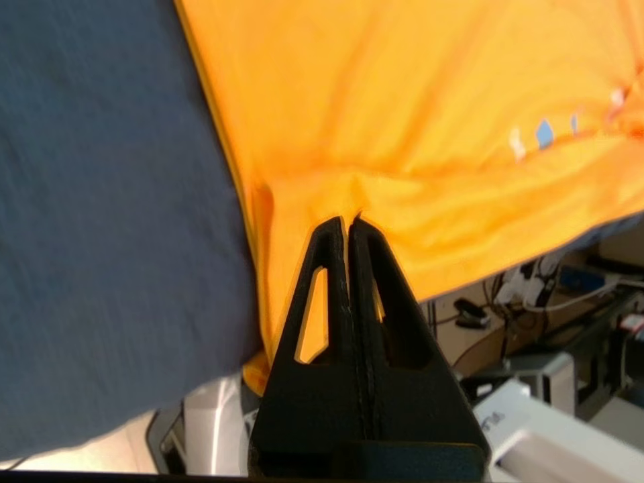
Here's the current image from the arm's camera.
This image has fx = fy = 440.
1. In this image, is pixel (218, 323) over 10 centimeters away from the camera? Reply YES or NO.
YES.
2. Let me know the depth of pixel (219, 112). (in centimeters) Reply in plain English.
Pixel (219, 112) has a depth from the camera of 19.9 centimeters.
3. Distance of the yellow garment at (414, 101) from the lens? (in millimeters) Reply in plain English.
From the viewpoint of this photo, the yellow garment at (414, 101) is 273 millimeters away.
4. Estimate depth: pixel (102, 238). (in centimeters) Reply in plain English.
The camera sees pixel (102, 238) at a depth of 18.8 centimeters.
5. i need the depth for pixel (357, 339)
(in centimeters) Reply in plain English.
Measured from the camera, pixel (357, 339) is 9.1 centimeters away.
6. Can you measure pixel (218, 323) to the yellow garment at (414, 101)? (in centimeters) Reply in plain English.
The vector from pixel (218, 323) to the yellow garment at (414, 101) has a length of 17.7 centimeters.
